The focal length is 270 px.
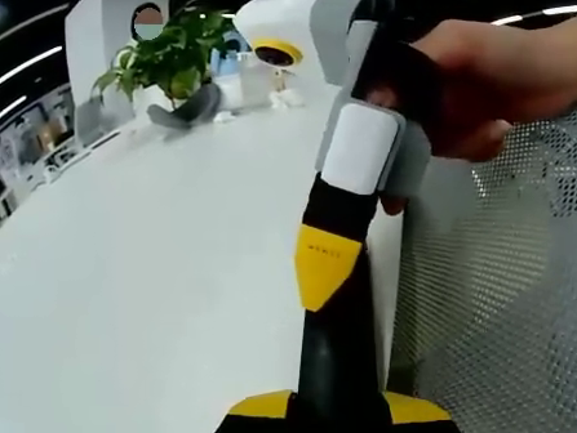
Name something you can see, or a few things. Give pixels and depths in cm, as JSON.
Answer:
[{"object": "potted plant", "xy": [173, 53], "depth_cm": 50.9}, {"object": "white table", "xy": [134, 312], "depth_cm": 17.7}]

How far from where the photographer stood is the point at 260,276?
0.188 metres

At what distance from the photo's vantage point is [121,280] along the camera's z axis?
20.8 centimetres

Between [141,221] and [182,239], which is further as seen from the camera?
[141,221]

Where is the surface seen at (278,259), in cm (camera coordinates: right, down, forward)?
(-0.8, 3.1, 19.9)

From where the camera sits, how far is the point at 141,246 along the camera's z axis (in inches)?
9.53

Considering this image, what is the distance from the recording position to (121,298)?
19.0 centimetres

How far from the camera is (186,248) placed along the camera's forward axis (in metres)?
0.227

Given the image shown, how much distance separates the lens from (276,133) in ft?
1.434

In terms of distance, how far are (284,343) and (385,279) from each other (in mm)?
80

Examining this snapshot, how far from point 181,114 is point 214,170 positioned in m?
0.353

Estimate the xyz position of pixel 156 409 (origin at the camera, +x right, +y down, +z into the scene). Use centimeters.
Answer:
(-8.3, 10.4, 11.5)

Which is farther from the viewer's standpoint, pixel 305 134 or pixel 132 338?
pixel 305 134

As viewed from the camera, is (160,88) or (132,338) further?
(160,88)

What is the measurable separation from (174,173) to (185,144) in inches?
5.07

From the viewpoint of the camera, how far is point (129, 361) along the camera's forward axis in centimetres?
14.3

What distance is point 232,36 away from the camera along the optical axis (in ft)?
1.825

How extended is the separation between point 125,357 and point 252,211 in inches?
6.55
